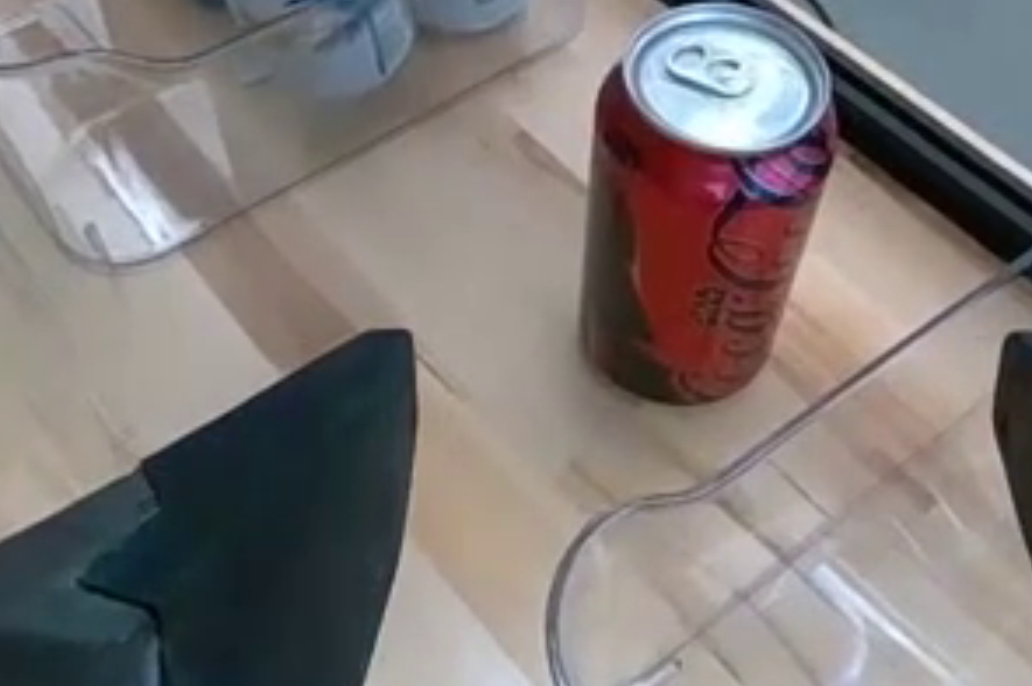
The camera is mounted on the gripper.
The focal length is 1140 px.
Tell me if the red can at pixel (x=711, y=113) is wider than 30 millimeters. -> yes
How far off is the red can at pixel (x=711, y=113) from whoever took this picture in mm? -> 289 millimeters
